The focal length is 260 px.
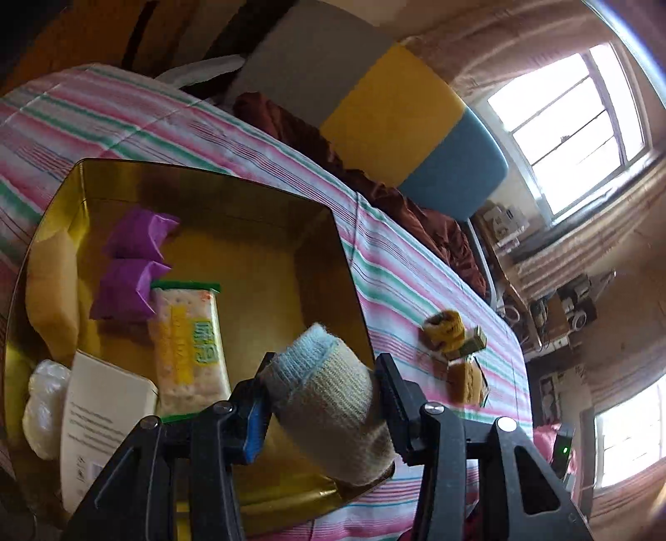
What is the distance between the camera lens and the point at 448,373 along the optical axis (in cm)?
36.8

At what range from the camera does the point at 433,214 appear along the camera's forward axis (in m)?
0.665

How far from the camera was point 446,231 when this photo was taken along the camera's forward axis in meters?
0.663

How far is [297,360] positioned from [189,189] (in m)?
0.202

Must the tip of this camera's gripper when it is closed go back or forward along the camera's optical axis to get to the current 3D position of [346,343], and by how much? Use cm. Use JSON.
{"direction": "forward", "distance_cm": 10.0}

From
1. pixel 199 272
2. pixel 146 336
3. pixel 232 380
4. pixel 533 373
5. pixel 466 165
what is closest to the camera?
pixel 146 336

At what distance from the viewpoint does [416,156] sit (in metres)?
0.823

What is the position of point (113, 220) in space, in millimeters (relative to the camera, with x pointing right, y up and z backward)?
(-197, 65, -169)

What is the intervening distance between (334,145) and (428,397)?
0.836 metres

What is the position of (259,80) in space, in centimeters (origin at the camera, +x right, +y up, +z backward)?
(-23.2, 71.5, -62.9)

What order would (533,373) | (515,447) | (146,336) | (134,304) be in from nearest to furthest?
(515,447), (134,304), (146,336), (533,373)

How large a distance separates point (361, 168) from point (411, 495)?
0.951 m

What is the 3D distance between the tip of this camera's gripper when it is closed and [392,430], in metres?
0.058

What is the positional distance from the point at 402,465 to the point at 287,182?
388 mm

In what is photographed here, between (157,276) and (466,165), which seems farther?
(466,165)

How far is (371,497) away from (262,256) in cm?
27.2

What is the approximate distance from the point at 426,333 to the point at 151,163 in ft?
1.300

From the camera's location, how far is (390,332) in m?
0.316

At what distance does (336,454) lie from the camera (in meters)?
0.081

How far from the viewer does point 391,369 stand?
10.1 centimetres

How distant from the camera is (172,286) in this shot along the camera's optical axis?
169 mm

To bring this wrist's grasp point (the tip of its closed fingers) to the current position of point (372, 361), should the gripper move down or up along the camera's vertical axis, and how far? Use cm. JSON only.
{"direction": "down", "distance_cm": 2.4}

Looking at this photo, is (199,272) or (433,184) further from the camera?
(433,184)

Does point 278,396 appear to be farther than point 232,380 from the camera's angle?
No

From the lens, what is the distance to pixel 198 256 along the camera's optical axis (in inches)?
8.28

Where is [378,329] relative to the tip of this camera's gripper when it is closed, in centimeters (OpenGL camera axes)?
(6.3, -1.3, -18.0)

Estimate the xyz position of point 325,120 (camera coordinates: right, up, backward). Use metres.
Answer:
(-0.006, 0.584, -0.744)
